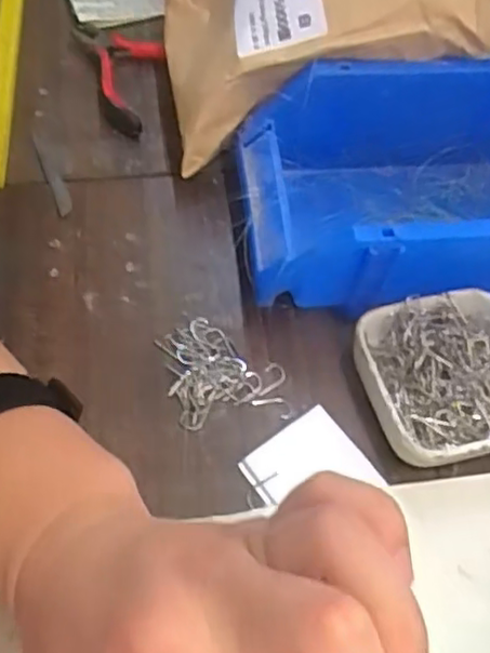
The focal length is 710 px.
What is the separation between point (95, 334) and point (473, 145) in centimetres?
25.6

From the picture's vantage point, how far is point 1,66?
18.74 inches

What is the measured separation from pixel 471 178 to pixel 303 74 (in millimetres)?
132

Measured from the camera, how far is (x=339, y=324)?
1.301 feet

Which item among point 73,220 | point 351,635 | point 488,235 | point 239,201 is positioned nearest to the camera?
point 351,635

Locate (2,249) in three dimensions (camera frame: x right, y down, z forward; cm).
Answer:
(-14.1, -4.5, 40.4)

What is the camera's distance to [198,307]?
1.312 ft

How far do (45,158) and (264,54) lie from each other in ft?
0.524

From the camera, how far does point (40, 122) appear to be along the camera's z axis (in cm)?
46.7

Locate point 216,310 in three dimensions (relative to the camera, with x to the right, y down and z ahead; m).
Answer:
(-0.016, -0.009, 0.400)

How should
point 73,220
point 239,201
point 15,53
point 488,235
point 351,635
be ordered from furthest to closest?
point 15,53
point 73,220
point 239,201
point 488,235
point 351,635

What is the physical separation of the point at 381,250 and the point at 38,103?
0.885 feet

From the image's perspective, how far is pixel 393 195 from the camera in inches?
17.44

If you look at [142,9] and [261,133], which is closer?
[261,133]

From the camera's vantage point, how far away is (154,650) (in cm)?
17.7

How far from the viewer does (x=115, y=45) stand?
0.498 metres

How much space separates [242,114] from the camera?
0.418 metres

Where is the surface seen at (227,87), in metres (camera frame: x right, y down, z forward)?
(-0.010, -0.137, 0.401)

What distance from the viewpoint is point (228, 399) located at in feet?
1.219

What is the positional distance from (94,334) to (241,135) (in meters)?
0.147

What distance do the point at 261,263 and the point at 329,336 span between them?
0.191 ft

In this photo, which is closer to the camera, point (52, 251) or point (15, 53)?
point (52, 251)

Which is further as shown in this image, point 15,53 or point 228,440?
point 15,53
